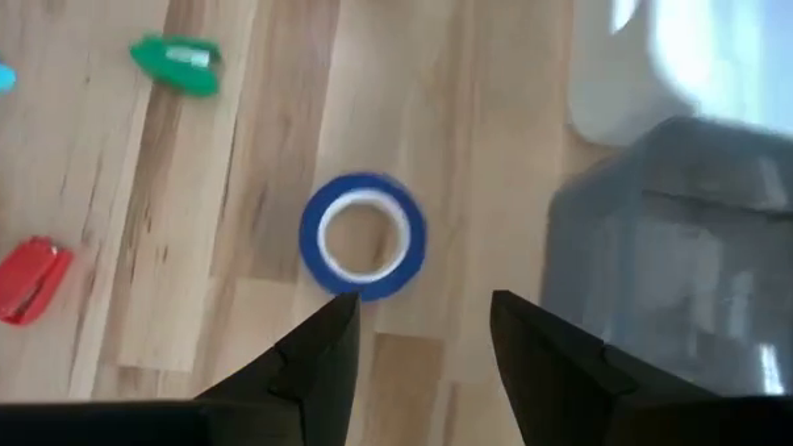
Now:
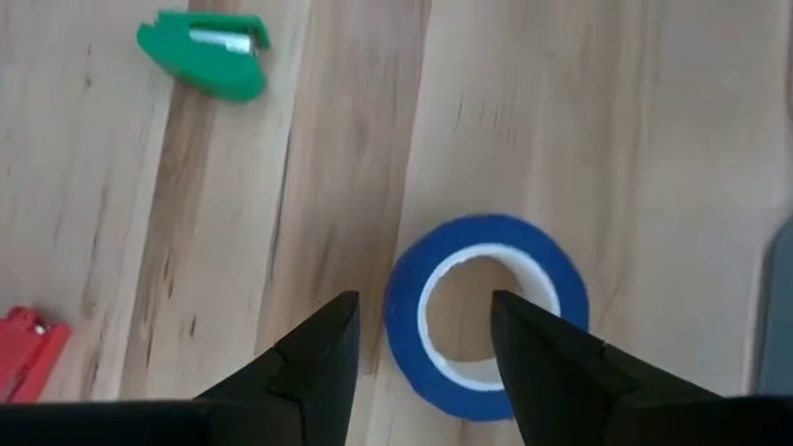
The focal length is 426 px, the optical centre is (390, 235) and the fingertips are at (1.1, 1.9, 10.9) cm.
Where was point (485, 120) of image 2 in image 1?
[370, 114]
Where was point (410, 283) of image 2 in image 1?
[314, 214]
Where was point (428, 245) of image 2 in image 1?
[326, 190]
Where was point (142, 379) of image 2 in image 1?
[127, 291]
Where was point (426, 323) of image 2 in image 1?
[323, 239]
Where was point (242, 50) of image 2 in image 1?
[203, 64]
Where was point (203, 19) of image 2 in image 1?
[175, 42]
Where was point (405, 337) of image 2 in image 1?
[310, 248]
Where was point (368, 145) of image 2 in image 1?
[292, 130]
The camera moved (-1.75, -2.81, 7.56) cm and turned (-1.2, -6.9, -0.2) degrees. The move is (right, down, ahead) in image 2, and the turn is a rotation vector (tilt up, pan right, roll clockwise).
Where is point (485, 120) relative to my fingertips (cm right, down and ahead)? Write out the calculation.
Same point in image 1: (370, 114)
Lens distortion: small
With the camera's turn undone = (370, 114) rotated by (1.2, 6.9, 0.2) degrees = (422, 104)
Shift in x = 422 - 485 = -63 px
Pixels from centre = 422 - 390 = 32 px
Depth = (focal length * move right - pixels from centre * move ahead) / shift = (426 * (-1.75) - 32 * 7.56) / (-63) = (-745.5 - 241.92) / (-63) = -987.42 / (-63) = 15.7 cm
Right of the camera = (x - centre x) * depth / focal length = (485 - 390) * 15.7 / 426 = 3.5 cm
Down from the camera = (y - centre y) * depth / focal length = (120 - 235) * 15.7 / 426 = -4.2 cm
Offset = (right, down, depth) - fingertips = (3.5, -4.2, 15.7) - (1.1, 1.9, 10.9) = (2.4, -6.1, 4.8) cm
Between the fingers? no
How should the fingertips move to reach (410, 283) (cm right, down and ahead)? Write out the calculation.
Same point in image 1: (314, 214)
Lens distortion: small
With the camera's turn undone = (314, 214) rotated by (1.2, 6.9, 0.2) degrees = (366, 205)
Shift in y = 205 - 283 = -78 px
Pixels from centre = 205 - 235 = -30 px
Depth = (focal length * move down - pixels from centre * move ahead) / shift = (426 * (-2.81) - (-30) * 7.56) / (-78) = (-1197.06 - (-226.8)) / (-78) = -970.26 / (-78) = 12.4 cm
Right of the camera = (x - centre x) * depth / focal length = (410 - 390) * 12.4 / 426 = 0.6 cm
Down from the camera = (y - centre y) * depth / focal length = (283 - 235) * 12.4 / 426 = 1.4 cm
Offset = (right, down, depth) - fingertips = (0.6, 1.4, 12.4) - (1.1, 1.9, 10.9) = (-0.5, -0.5, 1.5) cm
Between the fingers? no
